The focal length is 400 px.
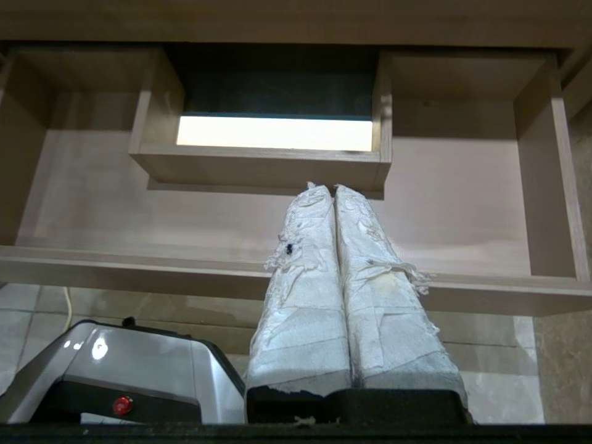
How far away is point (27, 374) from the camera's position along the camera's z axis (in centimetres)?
65.5

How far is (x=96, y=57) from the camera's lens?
0.69 metres

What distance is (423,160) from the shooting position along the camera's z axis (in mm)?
707

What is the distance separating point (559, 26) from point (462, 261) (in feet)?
1.18

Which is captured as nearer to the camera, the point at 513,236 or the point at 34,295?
the point at 513,236

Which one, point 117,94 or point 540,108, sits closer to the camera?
point 540,108

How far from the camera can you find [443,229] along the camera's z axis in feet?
2.18

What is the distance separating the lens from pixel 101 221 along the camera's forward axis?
0.71m

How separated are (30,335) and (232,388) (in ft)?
1.90

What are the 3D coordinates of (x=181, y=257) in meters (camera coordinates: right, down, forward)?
(-0.196, 0.061, 0.683)

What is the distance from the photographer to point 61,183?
0.74 m

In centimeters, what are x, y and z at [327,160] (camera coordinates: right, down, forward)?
(4.7, -9.2, 58.8)

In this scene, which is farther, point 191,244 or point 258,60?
point 258,60

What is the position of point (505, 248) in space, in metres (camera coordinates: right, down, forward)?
(0.343, 0.044, 0.646)

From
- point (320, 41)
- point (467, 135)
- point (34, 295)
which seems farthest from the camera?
point (34, 295)

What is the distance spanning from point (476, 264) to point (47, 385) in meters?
0.72

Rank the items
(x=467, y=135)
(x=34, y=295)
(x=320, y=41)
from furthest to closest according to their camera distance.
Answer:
(x=34, y=295) → (x=467, y=135) → (x=320, y=41)

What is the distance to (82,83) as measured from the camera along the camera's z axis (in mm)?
769

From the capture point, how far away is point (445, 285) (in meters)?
0.44

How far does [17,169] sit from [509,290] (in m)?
0.80

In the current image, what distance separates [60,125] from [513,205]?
853 millimetres

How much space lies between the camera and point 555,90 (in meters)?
0.60

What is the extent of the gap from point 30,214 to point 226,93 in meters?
0.44
